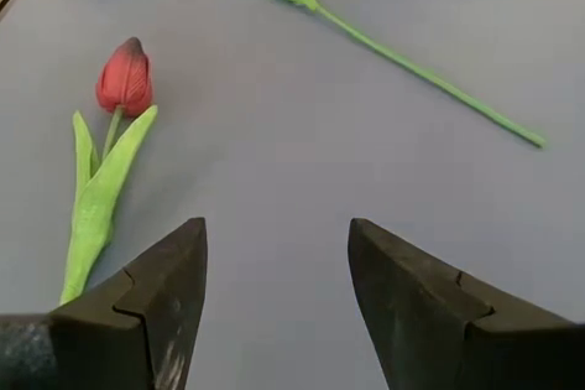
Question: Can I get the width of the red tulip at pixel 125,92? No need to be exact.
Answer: 0.03 metres

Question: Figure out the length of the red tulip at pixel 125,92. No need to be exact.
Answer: 0.04 metres

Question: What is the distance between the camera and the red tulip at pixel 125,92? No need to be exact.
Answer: 0.24 metres

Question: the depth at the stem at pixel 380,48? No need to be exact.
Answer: 0.30 metres

